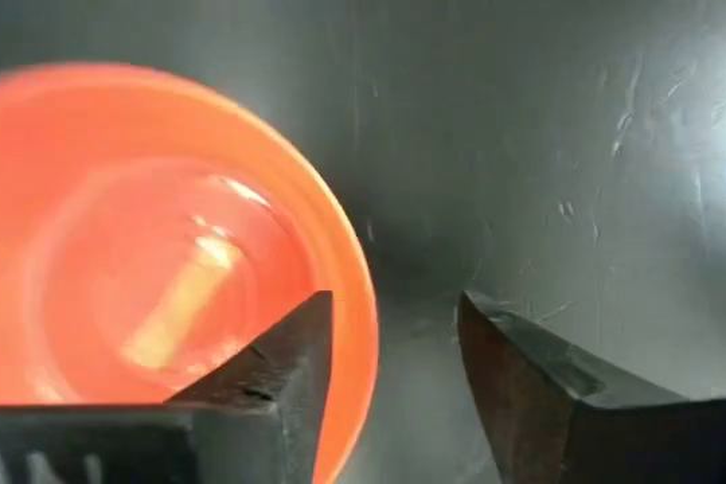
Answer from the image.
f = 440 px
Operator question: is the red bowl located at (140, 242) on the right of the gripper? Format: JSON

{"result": false}

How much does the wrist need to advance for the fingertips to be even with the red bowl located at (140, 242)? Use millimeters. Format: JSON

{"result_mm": 29}

